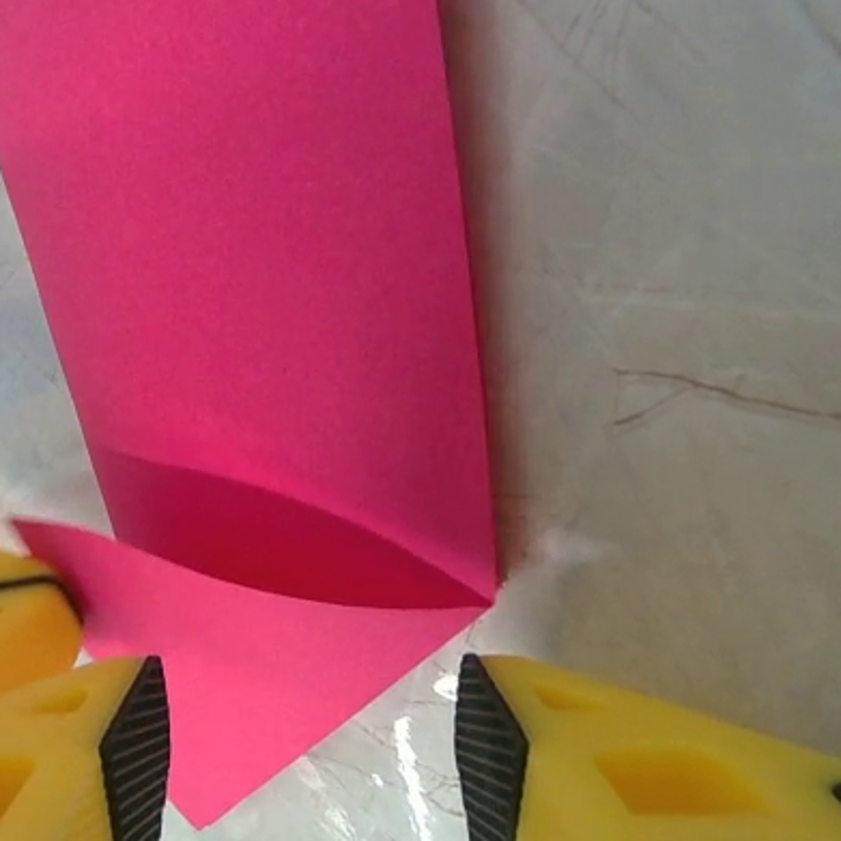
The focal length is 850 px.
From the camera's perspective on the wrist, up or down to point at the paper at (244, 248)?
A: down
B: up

B

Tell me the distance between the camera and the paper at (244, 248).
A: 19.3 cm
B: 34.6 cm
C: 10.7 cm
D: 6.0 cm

C

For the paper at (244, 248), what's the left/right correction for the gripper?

Left: 0.8 cm

